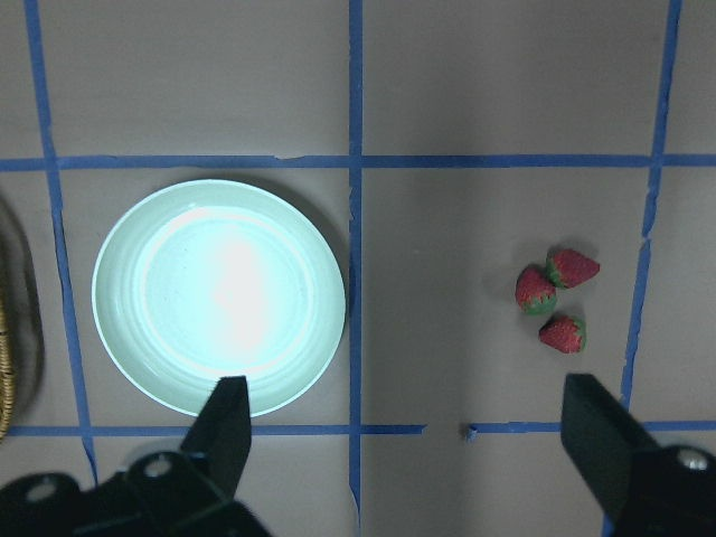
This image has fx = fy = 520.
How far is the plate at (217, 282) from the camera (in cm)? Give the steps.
Actual span ≈ 19.8 cm
Edge pixels: (92, 295), (344, 299)
Span in pixels = sqrt((344 - 92)^2 + (299 - 295)^2) = 252 px
Distance from the camera = focal length * actual span / span in pixels = 520 * 19.8 / 252 = 40.9 cm
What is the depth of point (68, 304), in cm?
43.3
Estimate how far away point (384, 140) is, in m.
0.405
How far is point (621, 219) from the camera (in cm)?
42.5
